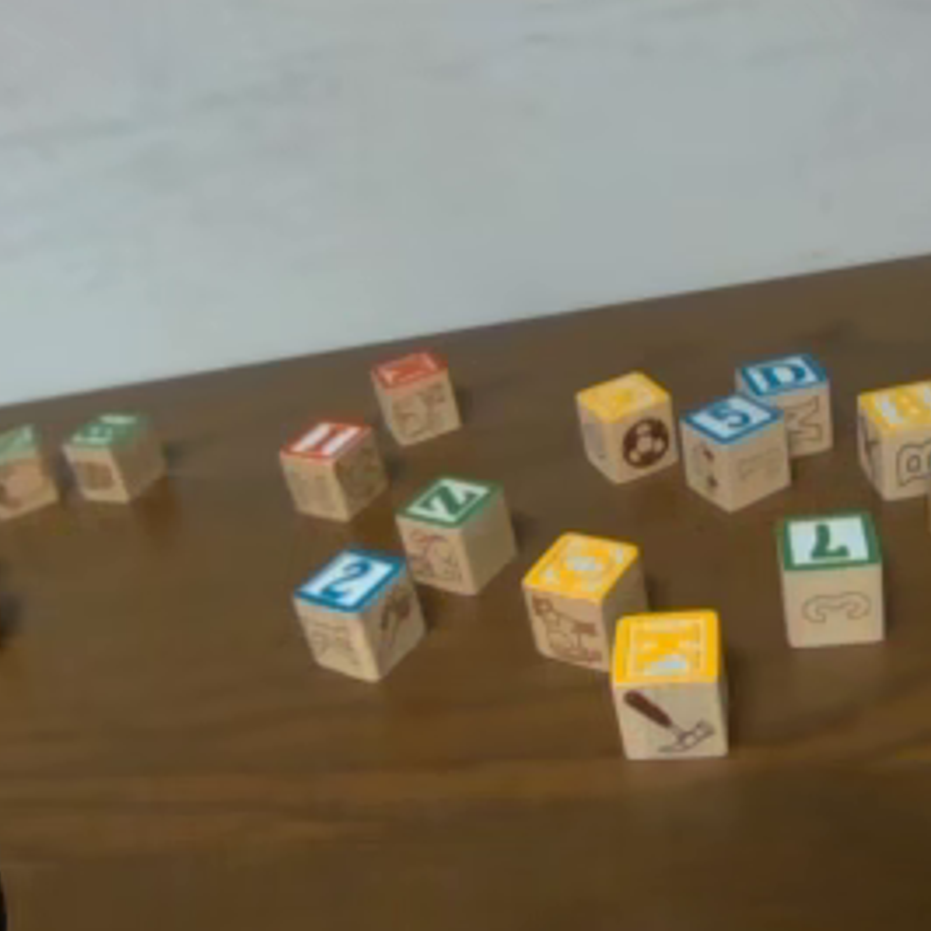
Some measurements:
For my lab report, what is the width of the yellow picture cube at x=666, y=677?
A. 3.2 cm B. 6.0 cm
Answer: A
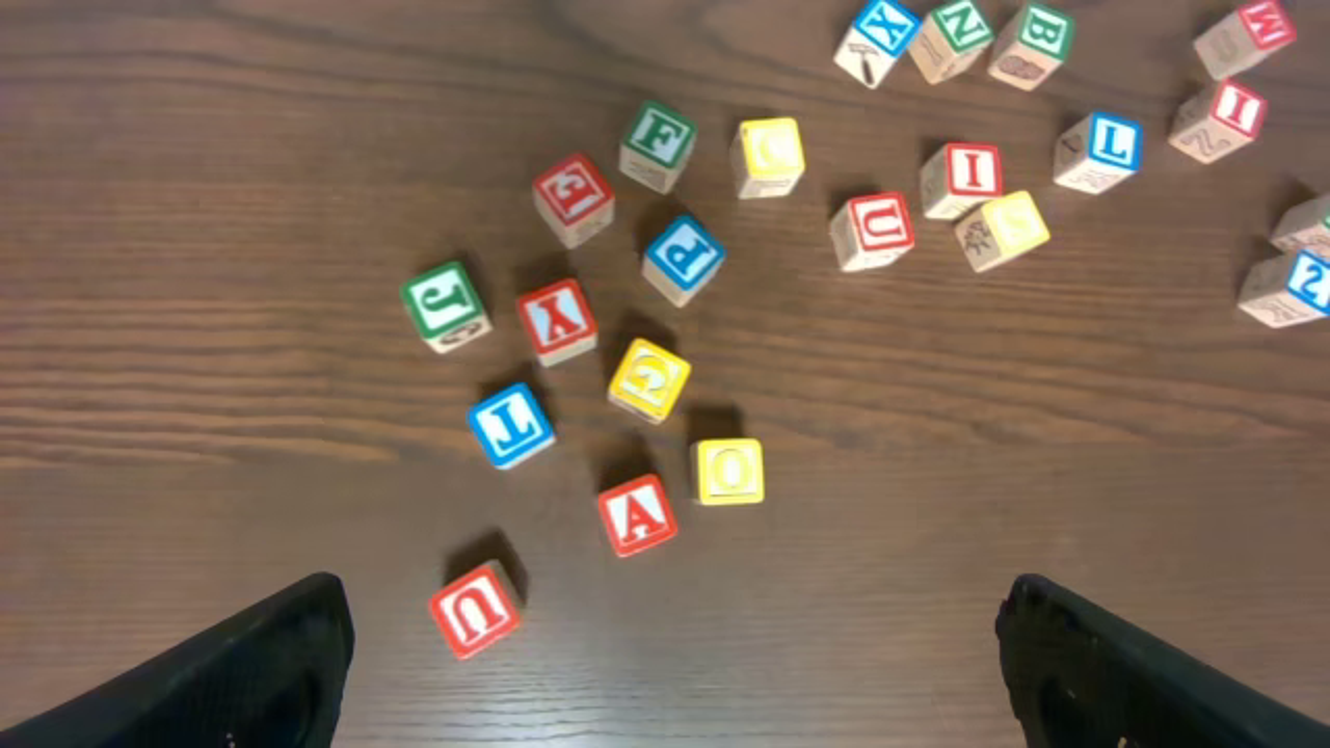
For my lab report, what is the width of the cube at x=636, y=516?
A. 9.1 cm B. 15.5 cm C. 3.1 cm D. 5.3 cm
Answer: C
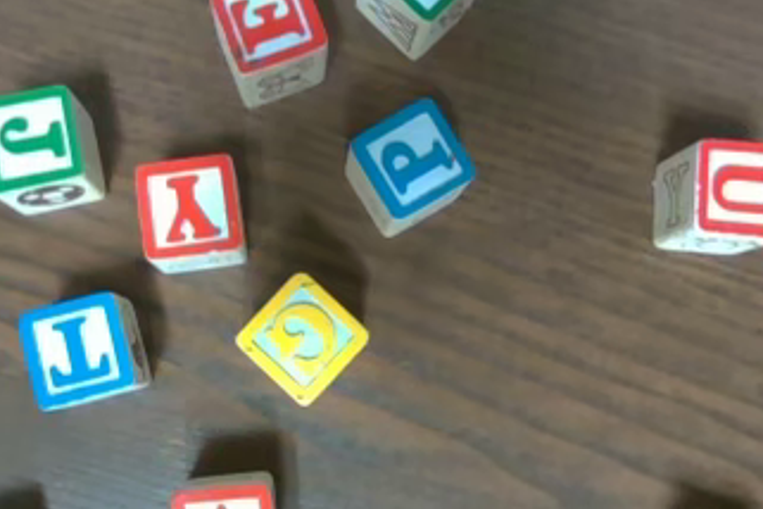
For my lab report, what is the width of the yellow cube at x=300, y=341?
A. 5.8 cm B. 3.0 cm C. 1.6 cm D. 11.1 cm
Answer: B
